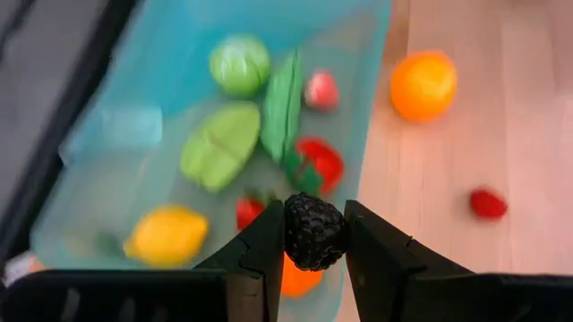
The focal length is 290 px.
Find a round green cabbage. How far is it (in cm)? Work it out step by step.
Pixel: (239, 65)
Edge pixels: (216, 82), (265, 47)
Size in pixels = √((265 - 216)² + (82 - 47)²) = 60 px
Actual size ≈ 5.1 cm
Distance = focal length · actual size / size in pixels = 290 · 5.1 / 60 = 24.6 cm
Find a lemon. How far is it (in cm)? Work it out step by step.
Pixel: (166, 234)
Edge pixels: (137, 223), (200, 250)
Size in pixels = √((200 - 137)² + (250 - 223)²) = 69 px
Actual size ≈ 4.9 cm
Distance = focal length · actual size / size in pixels = 290 · 4.9 / 69 = 20.6 cm
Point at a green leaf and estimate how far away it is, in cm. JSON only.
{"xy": [220, 146], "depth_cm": 21.5}
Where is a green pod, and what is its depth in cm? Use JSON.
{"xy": [282, 105], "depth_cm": 24.1}
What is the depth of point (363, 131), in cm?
26.5
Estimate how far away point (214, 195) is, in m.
0.246
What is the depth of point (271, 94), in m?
0.248
